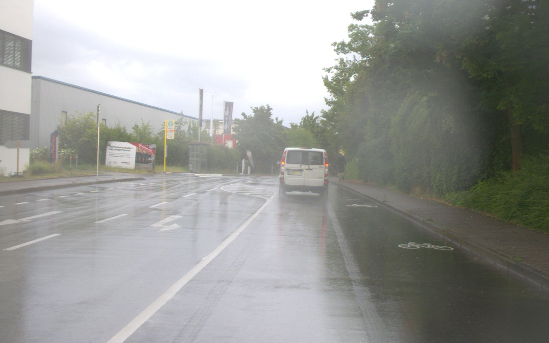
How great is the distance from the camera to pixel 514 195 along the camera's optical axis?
2392cm

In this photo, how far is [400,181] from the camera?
46.9 m

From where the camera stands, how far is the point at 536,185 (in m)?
22.3

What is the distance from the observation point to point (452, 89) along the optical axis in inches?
1036

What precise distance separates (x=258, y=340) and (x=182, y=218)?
14487 millimetres

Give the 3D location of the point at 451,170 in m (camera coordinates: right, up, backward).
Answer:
(6.04, -0.09, -33.06)

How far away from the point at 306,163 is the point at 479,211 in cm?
987

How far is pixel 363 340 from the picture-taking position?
8.41 m

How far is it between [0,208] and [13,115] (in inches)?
1042

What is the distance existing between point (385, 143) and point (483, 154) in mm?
19257

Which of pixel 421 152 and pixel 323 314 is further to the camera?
pixel 421 152

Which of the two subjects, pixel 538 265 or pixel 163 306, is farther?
pixel 538 265

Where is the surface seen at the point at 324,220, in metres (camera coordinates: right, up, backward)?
(1.88, -1.89, -35.58)

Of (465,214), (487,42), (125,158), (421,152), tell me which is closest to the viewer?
(487,42)

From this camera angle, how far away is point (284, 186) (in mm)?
34975

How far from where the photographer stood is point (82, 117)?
205ft

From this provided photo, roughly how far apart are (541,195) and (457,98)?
508cm

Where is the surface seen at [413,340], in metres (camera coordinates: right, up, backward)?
(1.21, -1.48, -8.46)

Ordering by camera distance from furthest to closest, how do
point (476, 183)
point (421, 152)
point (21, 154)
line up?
point (21, 154) → point (421, 152) → point (476, 183)

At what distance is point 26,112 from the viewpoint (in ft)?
157

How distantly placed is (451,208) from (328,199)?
6.82 metres

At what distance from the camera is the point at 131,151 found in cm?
6515

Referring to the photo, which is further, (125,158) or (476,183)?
(125,158)
